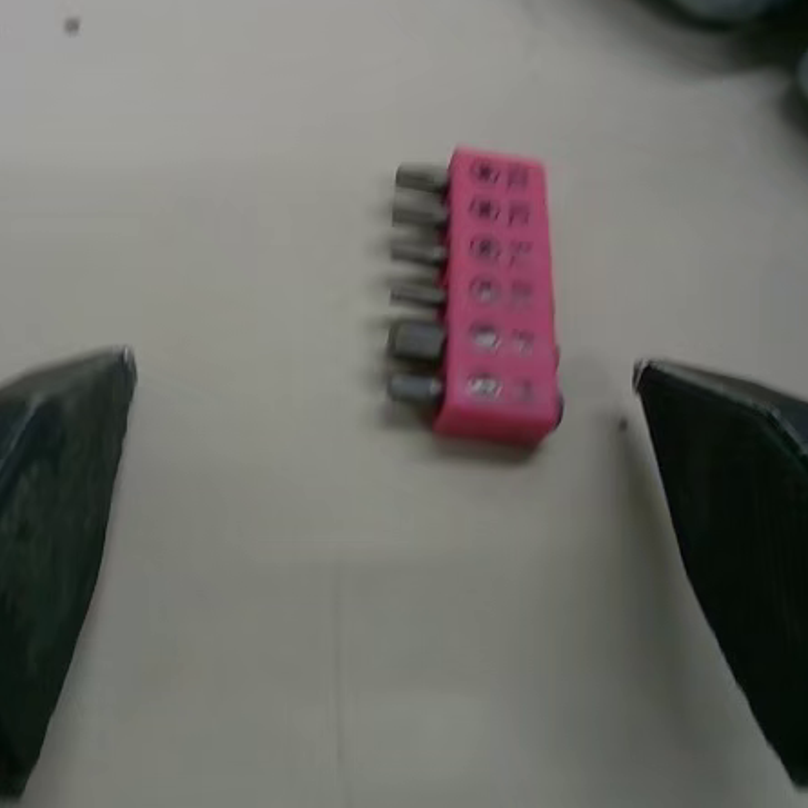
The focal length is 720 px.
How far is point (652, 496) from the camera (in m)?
0.11
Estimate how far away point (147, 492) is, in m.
0.11
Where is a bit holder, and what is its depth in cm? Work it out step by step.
Position in the image: (492, 298)
Edges: (395, 303), (553, 295)
Apparent span = √((553 - 395)² + (303 - 295)²) = 158 px
Real span ≈ 2.7 cm
Distance = focal length · real span / apparent span = 720 · 2.7 / 158 = 12.3 cm
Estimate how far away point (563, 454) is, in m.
0.12
